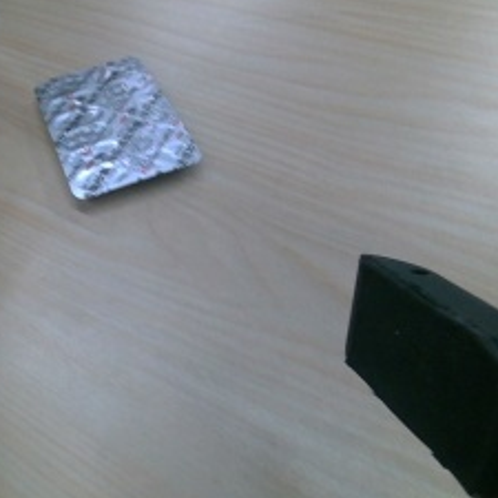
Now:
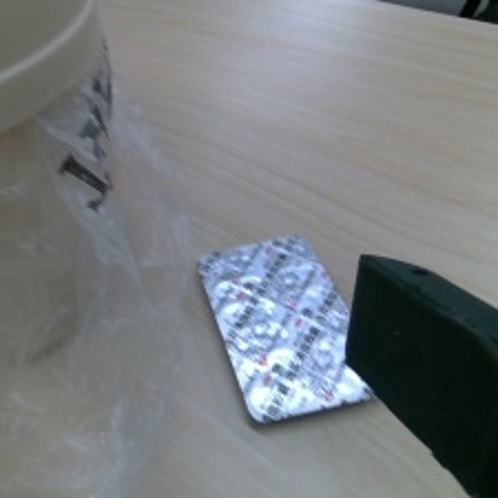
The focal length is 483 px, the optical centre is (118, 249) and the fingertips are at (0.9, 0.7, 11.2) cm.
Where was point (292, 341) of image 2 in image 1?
[116, 133]
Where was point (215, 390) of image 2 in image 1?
[46, 185]
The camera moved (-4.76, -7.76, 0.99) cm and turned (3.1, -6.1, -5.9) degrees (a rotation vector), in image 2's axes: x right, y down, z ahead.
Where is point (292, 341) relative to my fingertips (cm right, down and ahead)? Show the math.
Match in image 1: (116, 133)
Lens distortion: small
With the camera's turn undone = (116, 133) rotated by (-3.1, 6.1, 5.9) degrees = (178, 163)
Shift in y = 163 - 341 = -178 px
Pixels from centre = 163 - 249 = -86 px
Depth = (focal length · move down - pixels from centre · move ahead) / shift = (483 · (-7.76) - (-86) · 0.99) / (-178) = (-3748.08 - (-85.14)) / (-178) = -3662.94 / (-178) = 20.6 cm
Right of the camera = (x - centre x) · depth / focal length = (292 - 118) · 20.6 / 483 = 7.4 cm
Down from the camera = (y - centre y) · depth / focal length = (341 - 249) · 20.6 / 483 = 3.9 cm
From the fingertips = (right, down, depth) - fingertips = (7.4, 3.9, 20.6) - (0.9, 0.7, 11.2) = (6.5, 3.2, 9.4) cm
Between the fingers? no
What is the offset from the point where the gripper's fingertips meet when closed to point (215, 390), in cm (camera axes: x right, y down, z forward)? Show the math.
Match in image 1: (46, 185)
Lens distortion: small
With the camera's turn undone = (46, 185) rotated by (-3.1, 6.1, 5.9) degrees = (104, 208)
Shift in y = 208 - 390 = -182 px
Pixels from centre = 208 - 249 = -41 px
Depth = (focal length · move down - pixels from centre · move ahead) / shift = (483 · (-7.76) - (-41) · 0.99) / (-182) = (-3748.08 - (-40.59)) / (-182) = -3707.49 / (-182) = 20.4 cm
Right of the camera = (x - centre x) · depth / focal length = (215 - 118) · 20.4 / 483 = 4.1 cm
Down from the camera = (y - centre y) · depth / focal length = (390 - 249) · 20.4 / 483 = 6.0 cm
From the fingertips = (right, down, depth) - fingertips = (4.1, 6.0, 20.4) - (0.9, 0.7, 11.2) = (3.2, 5.3, 9.2) cm
Between the fingers? no
